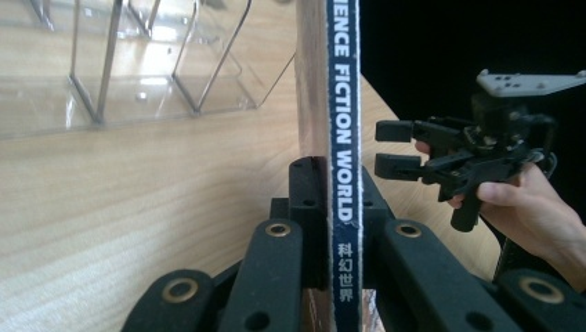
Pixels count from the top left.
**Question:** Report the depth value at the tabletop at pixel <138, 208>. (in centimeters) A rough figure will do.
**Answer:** 19 centimeters

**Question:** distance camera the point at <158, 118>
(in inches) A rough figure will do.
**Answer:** 10 inches

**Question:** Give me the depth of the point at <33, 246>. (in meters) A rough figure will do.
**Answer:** 0.16 meters

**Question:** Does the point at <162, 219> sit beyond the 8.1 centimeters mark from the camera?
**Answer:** yes

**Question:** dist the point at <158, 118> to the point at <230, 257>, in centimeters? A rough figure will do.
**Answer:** 13 centimeters

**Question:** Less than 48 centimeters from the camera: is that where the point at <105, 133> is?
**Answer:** yes

